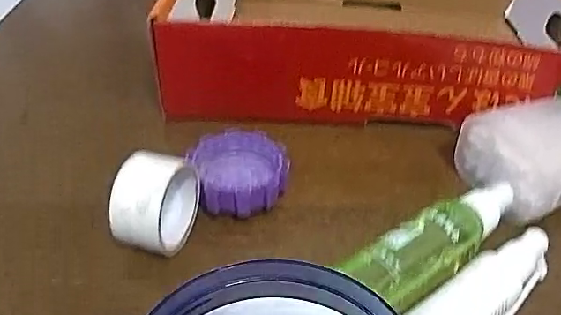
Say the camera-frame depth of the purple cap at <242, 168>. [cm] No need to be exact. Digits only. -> 28
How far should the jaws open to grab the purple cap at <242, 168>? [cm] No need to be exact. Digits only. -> 5
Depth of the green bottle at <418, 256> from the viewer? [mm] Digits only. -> 219
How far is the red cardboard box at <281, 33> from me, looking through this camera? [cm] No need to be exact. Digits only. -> 30
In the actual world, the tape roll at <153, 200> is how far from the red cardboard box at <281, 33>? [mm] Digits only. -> 129
